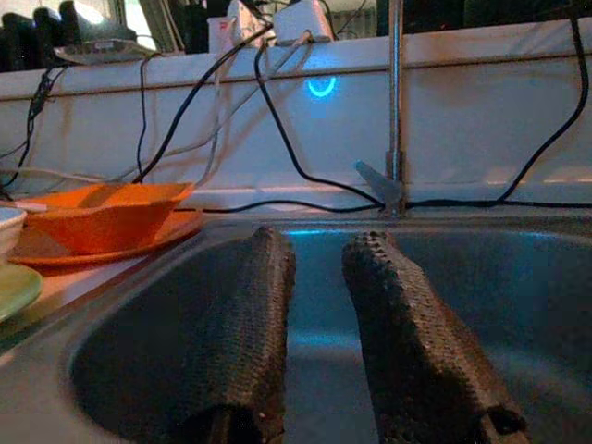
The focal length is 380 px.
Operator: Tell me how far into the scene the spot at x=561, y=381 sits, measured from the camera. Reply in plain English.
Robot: Along the camera's viewing axis, the spot at x=561, y=381 is 387mm out.
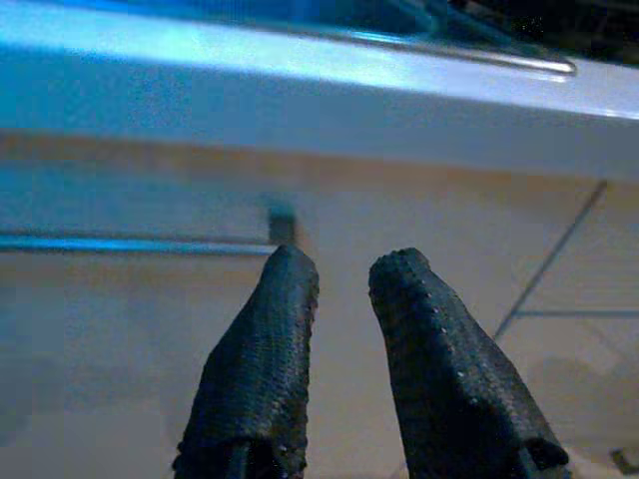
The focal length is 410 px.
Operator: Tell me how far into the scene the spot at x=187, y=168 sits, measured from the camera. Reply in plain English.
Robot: Along the camera's viewing axis, the spot at x=187, y=168 is 193mm out.
